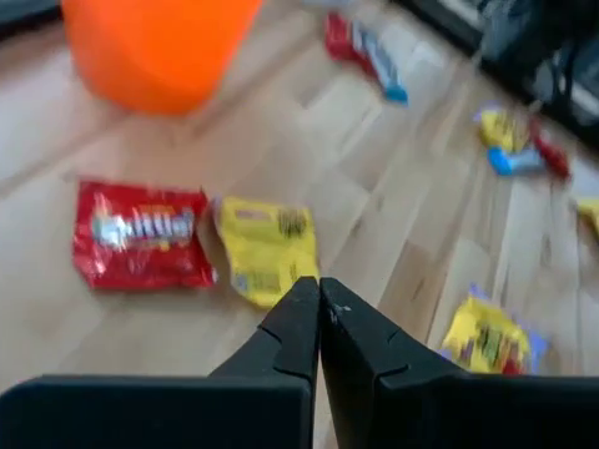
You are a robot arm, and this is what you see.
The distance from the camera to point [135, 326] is 0.212 meters.
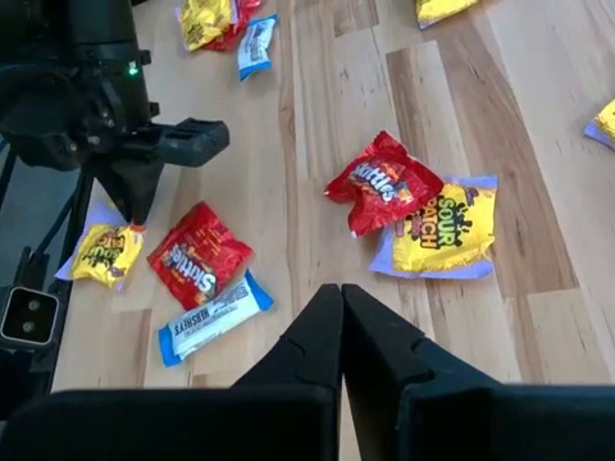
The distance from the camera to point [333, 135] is 0.353 meters.
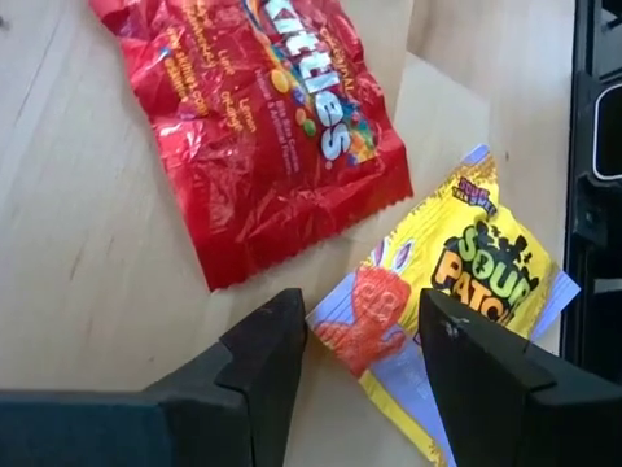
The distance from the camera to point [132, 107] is 0.099 meters.
